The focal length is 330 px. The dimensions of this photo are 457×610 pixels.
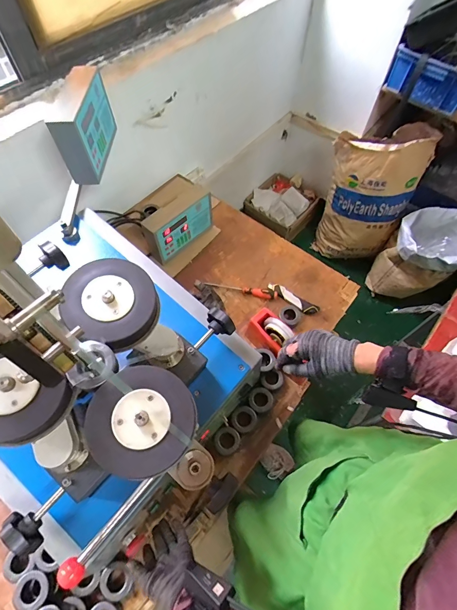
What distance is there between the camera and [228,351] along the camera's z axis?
0.697 metres

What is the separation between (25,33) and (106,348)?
0.769 m

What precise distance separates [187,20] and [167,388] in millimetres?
1119

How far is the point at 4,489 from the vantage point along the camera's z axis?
552 millimetres

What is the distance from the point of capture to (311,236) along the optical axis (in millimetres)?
1764

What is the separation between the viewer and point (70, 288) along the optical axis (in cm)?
46.7

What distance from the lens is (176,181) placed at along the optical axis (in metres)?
1.173

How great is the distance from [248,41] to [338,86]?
1.602 ft

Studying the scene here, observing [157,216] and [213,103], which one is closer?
[157,216]

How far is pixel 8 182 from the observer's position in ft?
2.641

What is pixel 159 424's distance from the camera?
40.8 centimetres

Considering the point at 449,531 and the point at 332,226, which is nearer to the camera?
the point at 449,531

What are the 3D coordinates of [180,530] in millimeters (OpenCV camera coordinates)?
(-87, 410, 596)

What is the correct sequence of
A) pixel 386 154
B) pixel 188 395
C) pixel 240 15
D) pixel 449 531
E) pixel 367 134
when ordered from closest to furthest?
pixel 449 531 < pixel 188 395 < pixel 240 15 < pixel 386 154 < pixel 367 134

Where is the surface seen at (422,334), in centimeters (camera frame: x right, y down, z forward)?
(74.5, 11.1, 125.4)

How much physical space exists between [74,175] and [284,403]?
73.3cm

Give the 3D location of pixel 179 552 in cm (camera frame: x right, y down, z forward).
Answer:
(-8.2, 41.0, 54.3)

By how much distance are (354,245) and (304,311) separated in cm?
89.4

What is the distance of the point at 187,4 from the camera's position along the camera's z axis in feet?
3.150

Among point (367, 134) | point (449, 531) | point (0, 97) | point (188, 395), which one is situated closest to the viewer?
point (449, 531)

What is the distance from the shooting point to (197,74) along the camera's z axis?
3.329 feet

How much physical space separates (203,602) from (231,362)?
37.7cm

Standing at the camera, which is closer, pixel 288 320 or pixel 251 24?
pixel 288 320
